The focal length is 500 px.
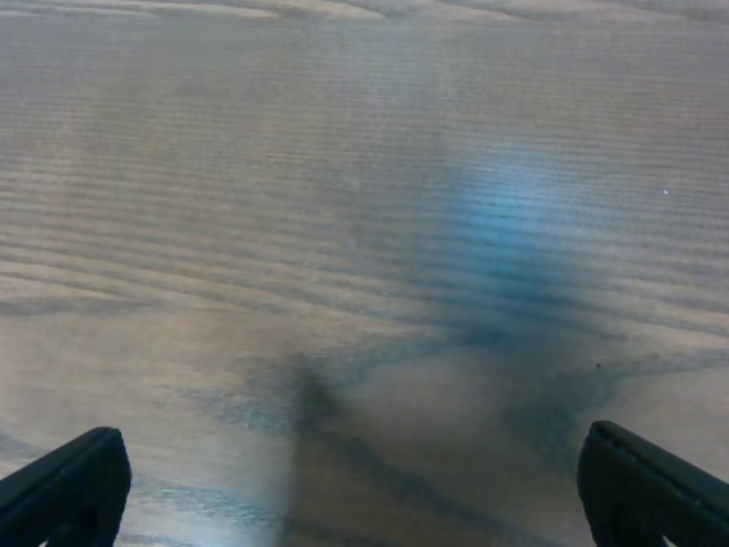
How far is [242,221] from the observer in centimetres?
22.2

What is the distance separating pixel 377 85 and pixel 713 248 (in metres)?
0.17

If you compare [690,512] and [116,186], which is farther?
[116,186]

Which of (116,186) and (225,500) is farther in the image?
(116,186)

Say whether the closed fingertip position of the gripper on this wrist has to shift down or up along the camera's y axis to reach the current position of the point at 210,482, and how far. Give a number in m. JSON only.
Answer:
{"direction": "down", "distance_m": 0.041}

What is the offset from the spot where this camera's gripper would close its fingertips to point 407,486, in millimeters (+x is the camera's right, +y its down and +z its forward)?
(20, 40, 76)

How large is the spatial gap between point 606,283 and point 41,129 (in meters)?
0.29

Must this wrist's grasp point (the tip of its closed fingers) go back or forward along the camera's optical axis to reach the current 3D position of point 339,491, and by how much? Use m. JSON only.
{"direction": "forward", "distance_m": 0.076}

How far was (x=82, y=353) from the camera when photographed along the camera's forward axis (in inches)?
7.78

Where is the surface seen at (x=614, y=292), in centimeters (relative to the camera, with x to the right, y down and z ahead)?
(9.8, 0.8, 19.8)

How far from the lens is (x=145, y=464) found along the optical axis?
0.18 meters

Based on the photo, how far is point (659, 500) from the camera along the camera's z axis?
0.07 m

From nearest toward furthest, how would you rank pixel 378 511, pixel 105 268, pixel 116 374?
pixel 378 511 → pixel 116 374 → pixel 105 268

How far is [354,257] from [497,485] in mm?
102

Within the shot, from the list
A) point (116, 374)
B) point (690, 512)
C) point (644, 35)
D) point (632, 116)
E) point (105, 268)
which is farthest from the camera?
point (644, 35)

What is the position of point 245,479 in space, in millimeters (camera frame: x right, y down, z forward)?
(-43, 74, 174)

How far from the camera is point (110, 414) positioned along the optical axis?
186mm

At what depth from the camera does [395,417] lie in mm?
181

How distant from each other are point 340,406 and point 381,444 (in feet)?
0.07

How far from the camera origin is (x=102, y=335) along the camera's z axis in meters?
0.20

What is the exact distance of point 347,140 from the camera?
0.24m

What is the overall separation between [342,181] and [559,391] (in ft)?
0.41

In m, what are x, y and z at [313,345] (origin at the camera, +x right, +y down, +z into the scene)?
(-0.020, 0.028, 0.194)

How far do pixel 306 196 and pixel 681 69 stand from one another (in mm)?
196

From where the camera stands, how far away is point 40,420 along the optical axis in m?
0.19

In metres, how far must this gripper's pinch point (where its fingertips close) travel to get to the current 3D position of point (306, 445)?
0.09

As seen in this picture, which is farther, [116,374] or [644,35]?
[644,35]
